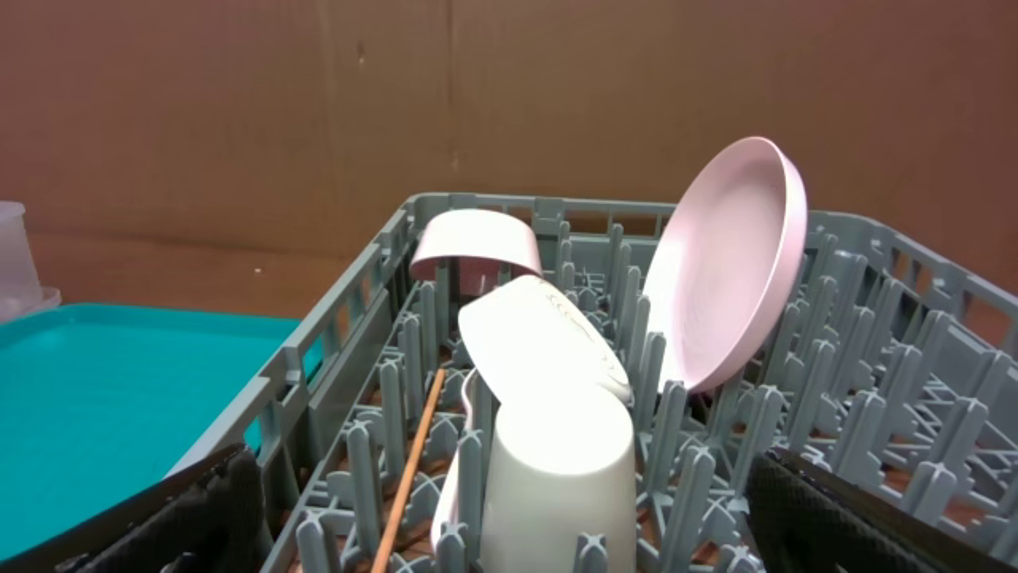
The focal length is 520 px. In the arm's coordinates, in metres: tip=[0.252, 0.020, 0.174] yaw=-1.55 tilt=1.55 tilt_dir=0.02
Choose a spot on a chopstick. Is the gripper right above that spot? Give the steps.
Chopstick: pixel (387, 543)
Going straight down, the gripper lands: below the picture
Offset right in the picture ~ -0.054 m
Offset up in the picture ~ 0.105 m
Picture right, in the arm's axes = (cos(yaw), sin(yaw)) = (cos(-1.55), sin(-1.55)) = (0.021, -1.000)
Picture up, in the arm's axes = (-sin(yaw), cos(yaw)) = (1.000, 0.021)
Move = offset right * picture right + offset up * picture up = -0.054 * (0.021, -1.000) + 0.105 * (1.000, 0.021) = (0.104, 0.056) m
Target = tip + move = (0.252, 0.020) + (0.104, 0.056) = (0.356, 0.076) m
Distance to move = sqrt(0.104**2 + 0.056**2) = 0.118 m
Lined up (within 0.02 m)? 0.118 >= 0.02, so no
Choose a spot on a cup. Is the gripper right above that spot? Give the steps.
Cup: pixel (560, 495)
Going straight down, the gripper lands: below the picture
Offset right in the picture ~ 0.023 m
Offset up in the picture ~ 0.070 m
Picture right, in the arm's axes = (cos(yaw), sin(yaw)) = (cos(-1.55), sin(-1.55)) = (0.021, -1.000)
Picture up, in the arm's axes = (-sin(yaw), cos(yaw)) = (1.000, 0.021)
Move = offset right * picture right + offset up * picture up = 0.023 * (0.021, -1.000) + 0.070 * (1.000, 0.021) = (0.070, -0.022) m
Target = tip + move = (0.252, 0.020) + (0.070, -0.022) = (0.322, -0.002) m
Distance to move = sqrt(0.070**2 + (-0.022)**2) = 0.073 m
Lined up (within 0.02 m)? 0.073 >= 0.02, so no
